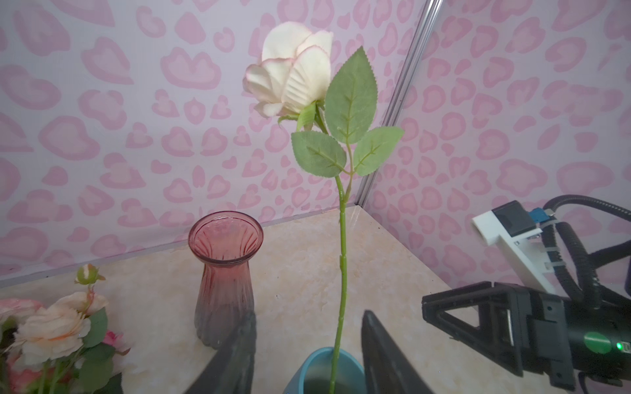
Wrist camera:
> Under the rule 'ignore the white rose at pixel (293, 71) unless it is the farther of it and the blue vase from the lens', is the white rose at pixel (293, 71) ignored?
yes
> For which would a laser rangefinder at the camera measure a longer light flight time: the blue vase or the white rose at pixel (293, 71)?
the blue vase
